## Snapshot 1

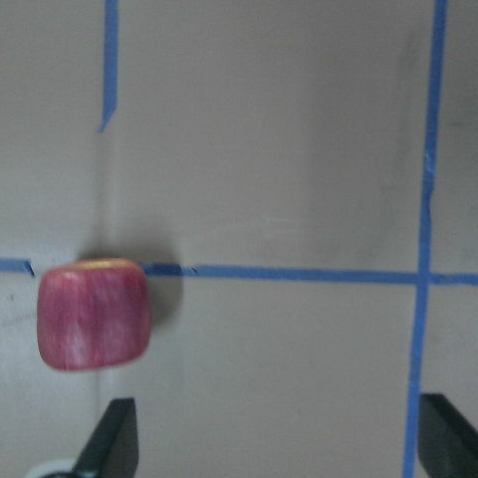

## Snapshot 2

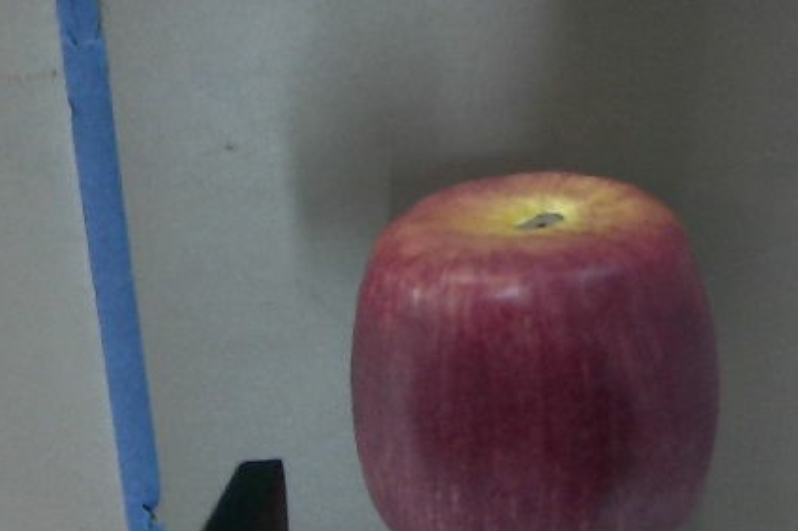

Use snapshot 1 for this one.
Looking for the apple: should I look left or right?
left
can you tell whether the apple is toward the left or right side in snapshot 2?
right
